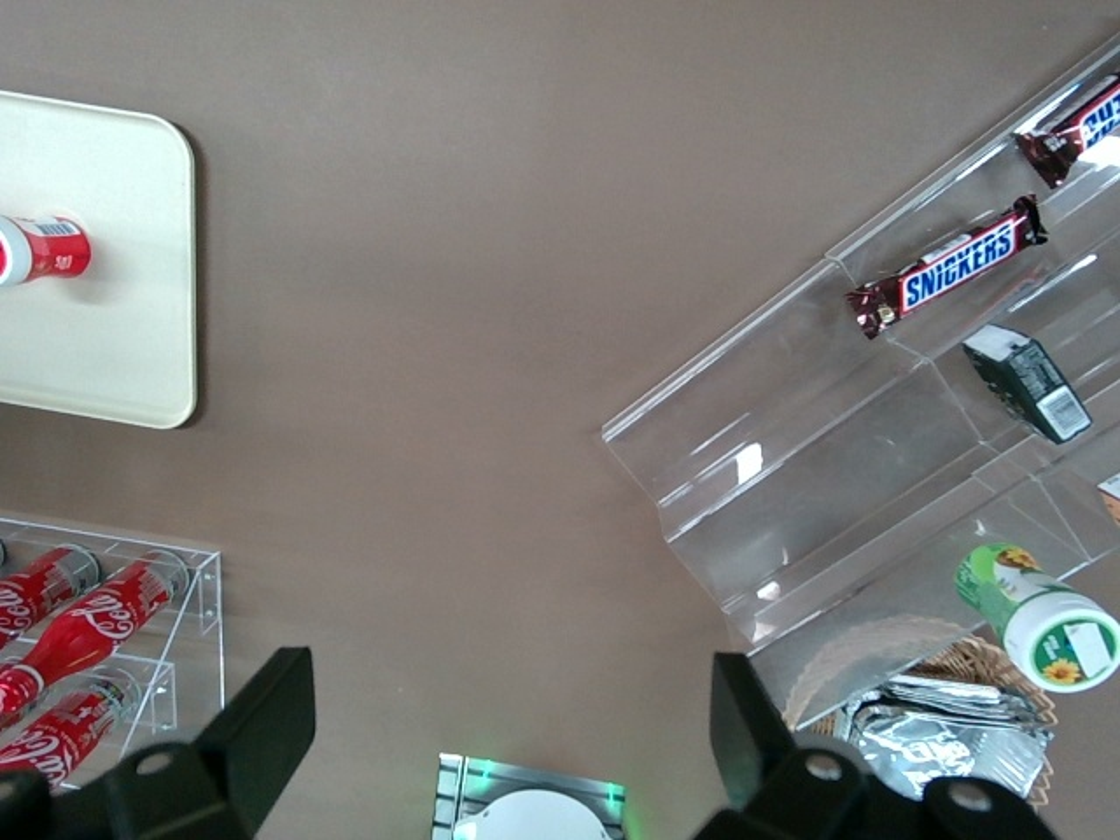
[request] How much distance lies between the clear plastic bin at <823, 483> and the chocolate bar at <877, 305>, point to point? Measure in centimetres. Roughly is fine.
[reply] 17
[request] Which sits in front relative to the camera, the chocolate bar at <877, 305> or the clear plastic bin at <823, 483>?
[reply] chocolate bar
